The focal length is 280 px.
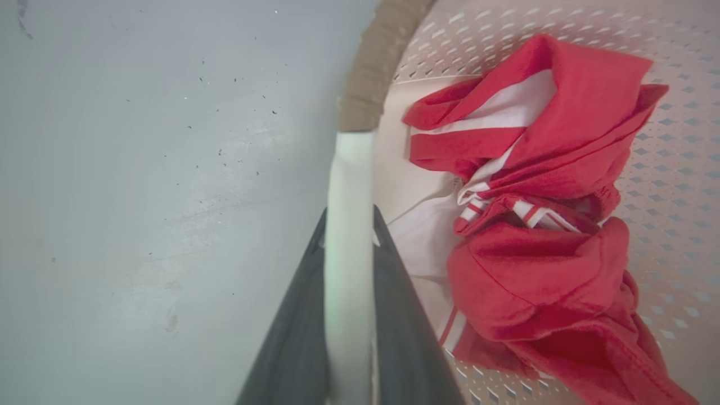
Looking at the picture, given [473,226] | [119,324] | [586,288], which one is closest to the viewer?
[586,288]

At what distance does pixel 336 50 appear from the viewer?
0.746ft

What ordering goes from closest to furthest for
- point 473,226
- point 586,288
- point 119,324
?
point 586,288 → point 473,226 → point 119,324

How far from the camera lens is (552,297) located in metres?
0.158

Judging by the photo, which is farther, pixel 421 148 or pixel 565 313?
pixel 421 148

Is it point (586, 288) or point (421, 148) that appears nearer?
point (586, 288)

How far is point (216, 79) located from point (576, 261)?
0.281 m

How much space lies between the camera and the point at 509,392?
180mm

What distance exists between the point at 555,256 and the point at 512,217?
4.1 cm

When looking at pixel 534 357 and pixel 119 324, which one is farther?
pixel 119 324

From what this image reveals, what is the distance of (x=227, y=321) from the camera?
0.272 meters

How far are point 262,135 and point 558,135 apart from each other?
0.217 metres

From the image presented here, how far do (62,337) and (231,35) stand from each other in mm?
333

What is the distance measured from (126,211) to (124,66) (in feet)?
0.398

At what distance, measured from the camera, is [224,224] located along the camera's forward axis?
0.820 feet

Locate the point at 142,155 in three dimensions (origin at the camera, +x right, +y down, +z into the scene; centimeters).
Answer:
(-18.3, -3.2, 22.7)

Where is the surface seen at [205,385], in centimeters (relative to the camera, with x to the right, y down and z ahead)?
(-16.2, 20.1, 28.0)

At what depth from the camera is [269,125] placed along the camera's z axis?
236 millimetres

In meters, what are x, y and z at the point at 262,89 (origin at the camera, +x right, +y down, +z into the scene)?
(-0.081, -0.087, 0.228)

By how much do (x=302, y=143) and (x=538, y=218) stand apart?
7.39 inches

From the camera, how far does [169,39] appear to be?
209 millimetres

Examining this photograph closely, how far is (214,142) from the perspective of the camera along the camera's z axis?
9.17 inches

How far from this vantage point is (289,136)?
9.45 inches
